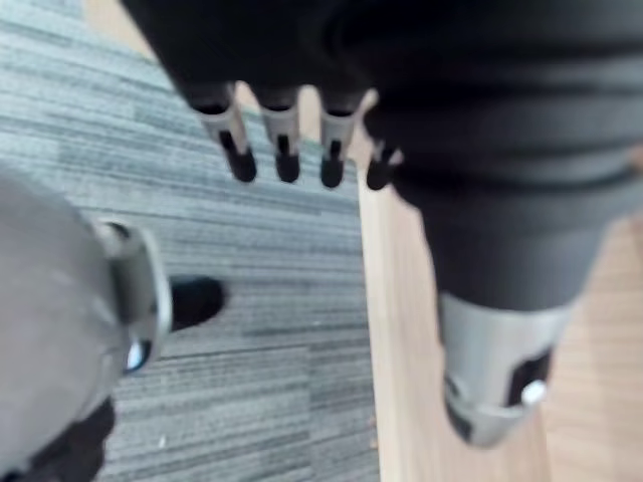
Question: Can you tell how much farther the camera is from point x=379, y=284 than from point x=484, y=91?
Options: 30 inches | 18 inches
Answer: 18 inches

Question: How far from the camera would you say point x=358, y=187 is?
Options: 32 inches | 23 inches | 16 inches
Answer: 23 inches

Question: Out of point x=209, y=460 and point x=43, y=346, which one is the farther away?
Options: point x=43, y=346 | point x=209, y=460
Answer: point x=209, y=460

Question: Would point x=172, y=318 be more than 9 inches from the camera in this shot?
Options: No | Yes
Answer: Yes

